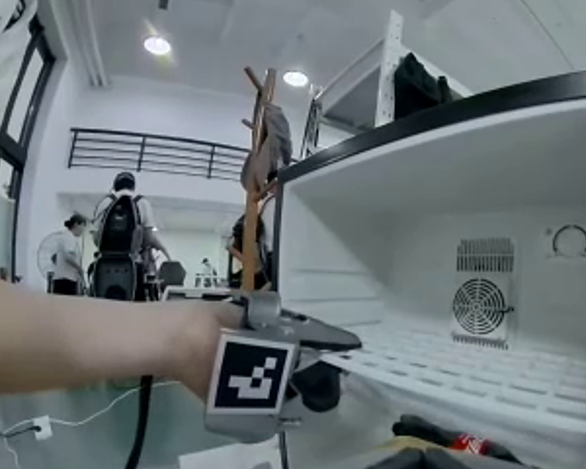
Looking at this photo, is the surface at (168, 229) or the surface at (430, 71) farther from where the picture was taken? Reply in plain English.
The surface at (168, 229) is further away.

Now determine: the surface at (227, 190) or the surface at (510, 282), which is farther from the camera? Reply in plain English.
The surface at (227, 190), by depth.

How long would a straight line from the surface at (309, 153) to the surface at (168, 229) be? Measure in m. Reply in plain English.
I get 5.8 m.

Do you think the surface at (415, 45) or the surface at (309, 153) is closer to the camera? Reply in plain English.
The surface at (309, 153) is closer to the camera.

Determine whether the surface at (481, 213) is positioned at a distance of less than 0.19 m from the camera.
No

Distance, the surface at (227, 190) to the surface at (481, 213)? Measure in m. Reply in plain English.
Straight line: 6.5 m.

